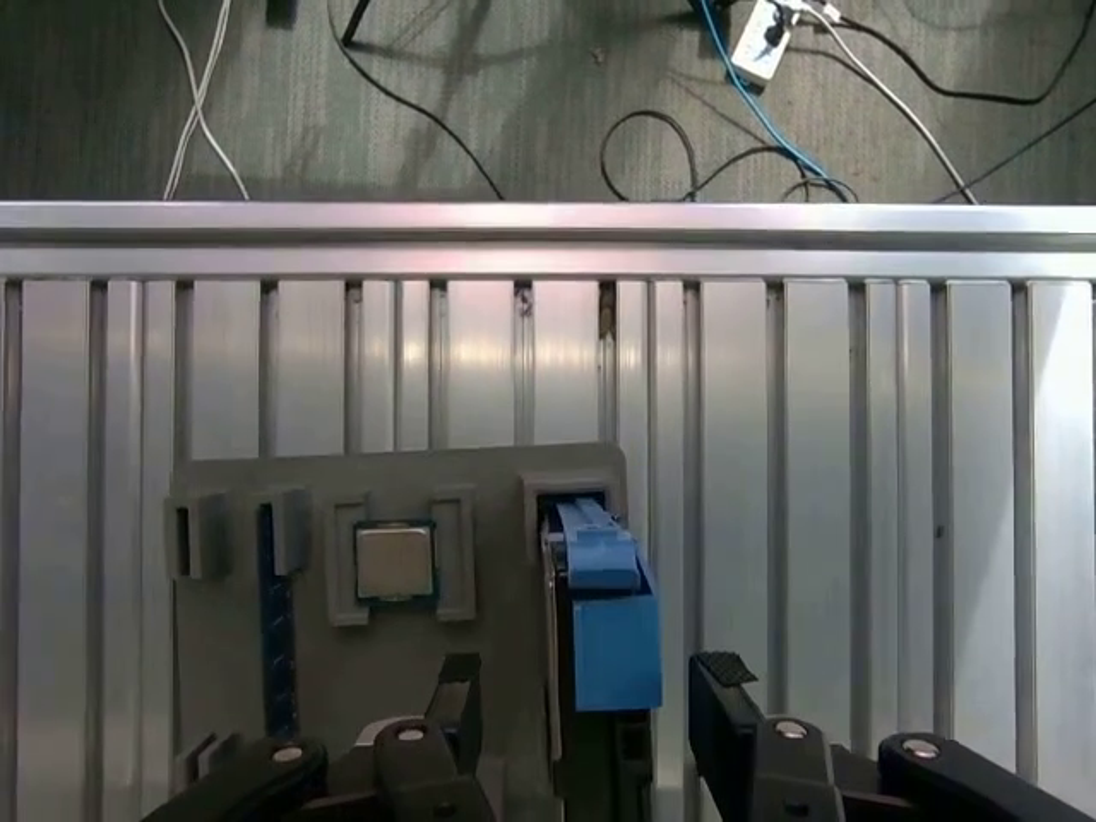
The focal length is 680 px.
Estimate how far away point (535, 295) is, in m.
0.322
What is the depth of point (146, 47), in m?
1.170
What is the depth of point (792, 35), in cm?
118.6
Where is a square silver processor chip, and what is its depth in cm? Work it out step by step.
Location: (394, 552)
Endpoints: (393, 522), (396, 599)
Span in the image = √((396 − 393)² + (599 − 522)²) = 77 px
True span ≈ 3.4 cm
Depth = focal length × true span ÷ span in the image = 680 × 3.4 ÷ 77 = 30.0 cm
